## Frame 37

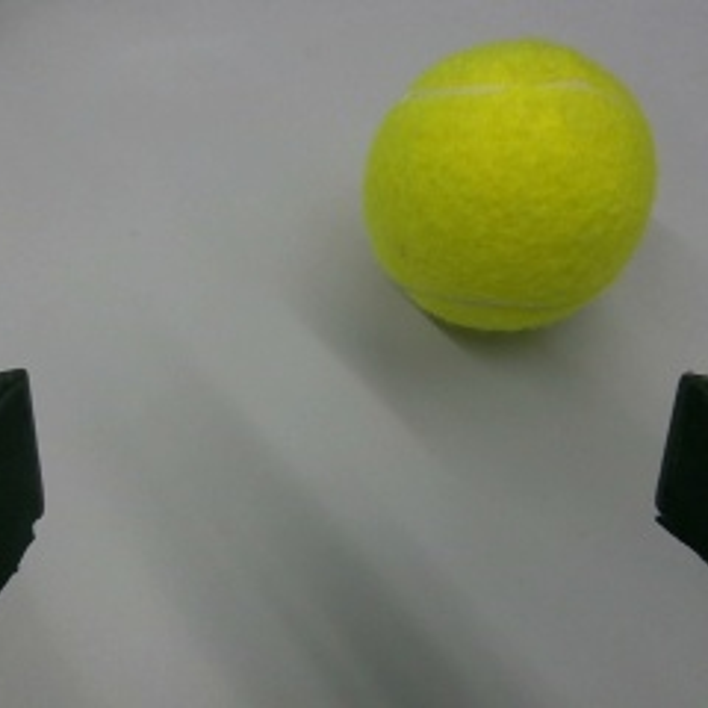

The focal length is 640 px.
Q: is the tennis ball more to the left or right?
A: Right
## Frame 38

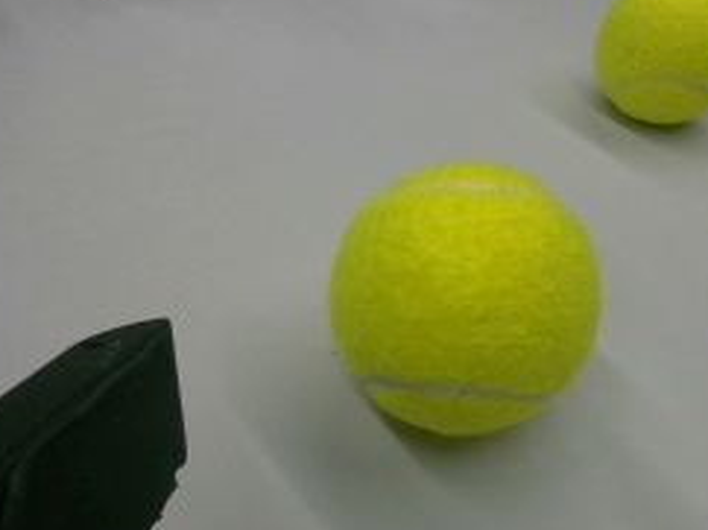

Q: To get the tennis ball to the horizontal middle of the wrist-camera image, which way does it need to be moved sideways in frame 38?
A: Left
